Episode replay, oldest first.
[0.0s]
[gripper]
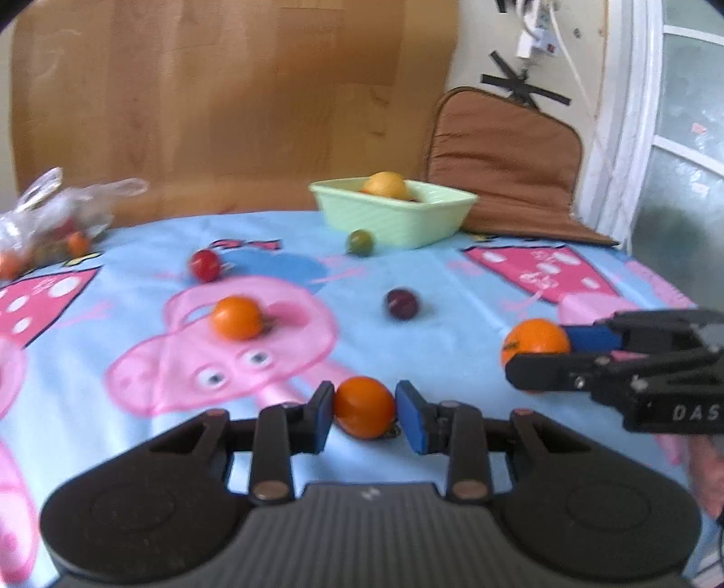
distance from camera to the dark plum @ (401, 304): 0.237 meters
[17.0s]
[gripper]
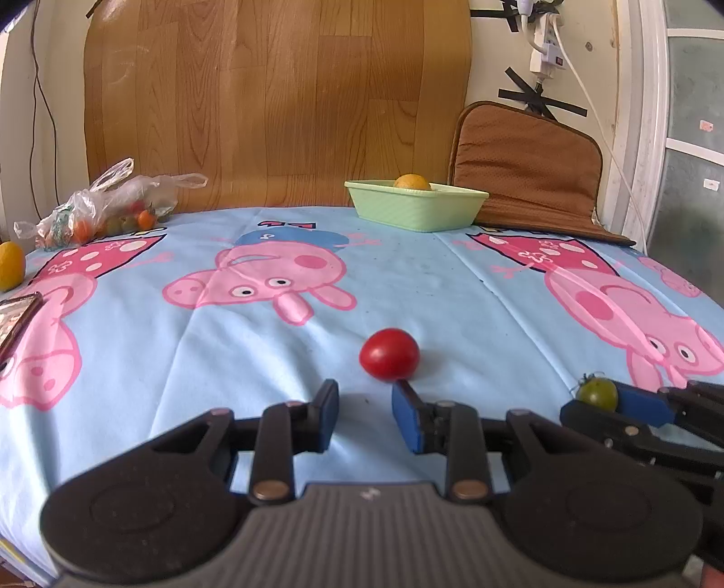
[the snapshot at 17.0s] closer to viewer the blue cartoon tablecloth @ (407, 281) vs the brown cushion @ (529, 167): The blue cartoon tablecloth
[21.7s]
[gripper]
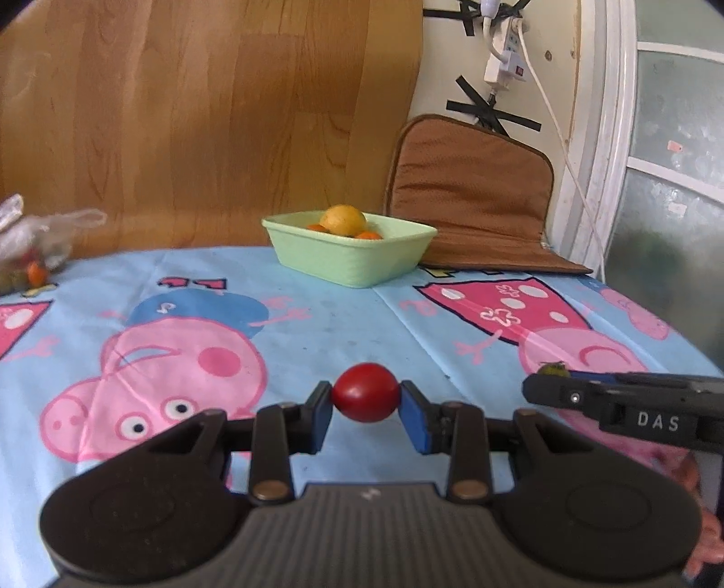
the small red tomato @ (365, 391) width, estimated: 0.028 meters
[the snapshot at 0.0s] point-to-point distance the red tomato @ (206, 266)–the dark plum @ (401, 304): 0.164 meters
